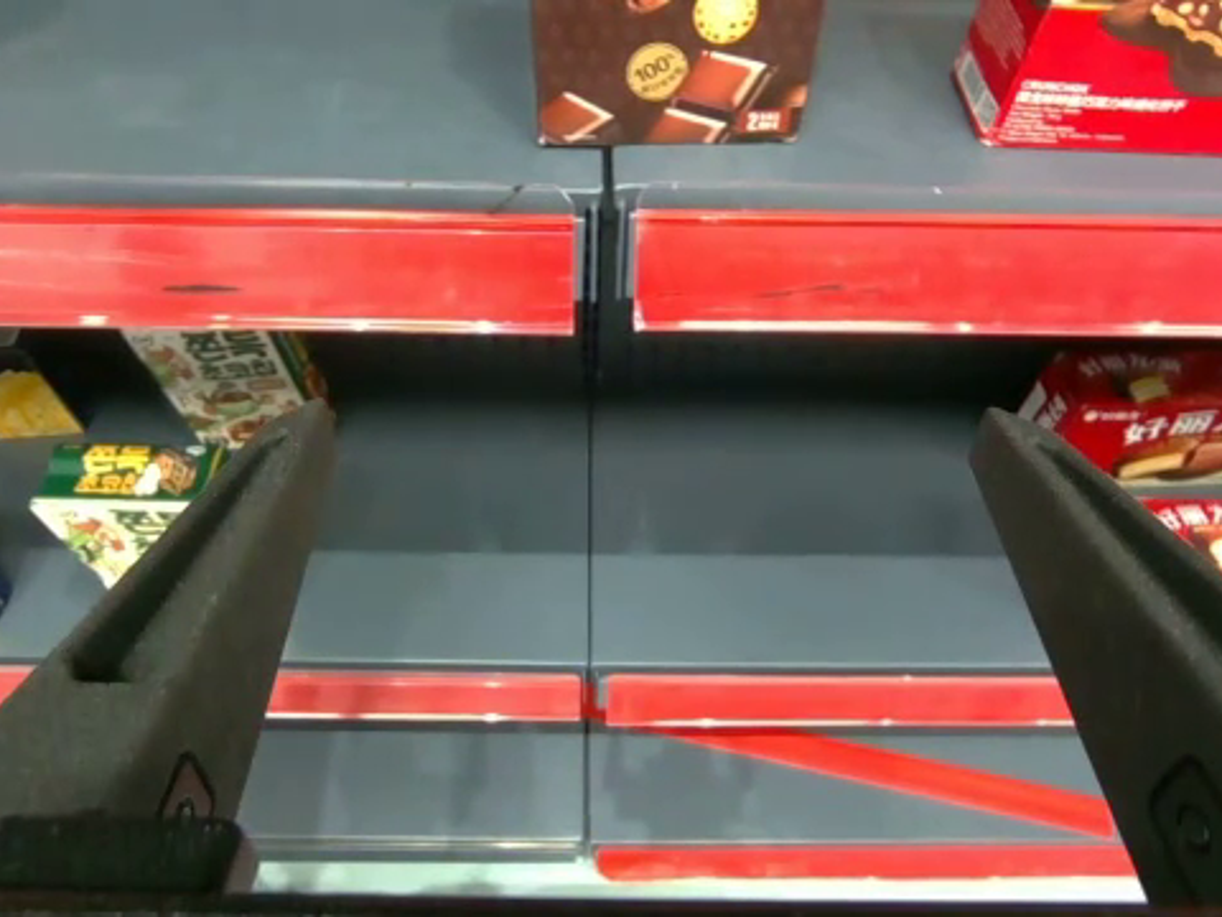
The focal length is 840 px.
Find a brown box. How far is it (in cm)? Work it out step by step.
Location: (663, 72)
Edge pixels: (538, 72), (810, 72)
Span in the image = 810 - 538 = 272 px
Actual span ~ 9.1 cm
Depth = focal length * actual span / span in the image = 840 * 9.1 / 272 = 28.1 cm
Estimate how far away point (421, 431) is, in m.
0.734
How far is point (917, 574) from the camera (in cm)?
67.3
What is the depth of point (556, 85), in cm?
27.3
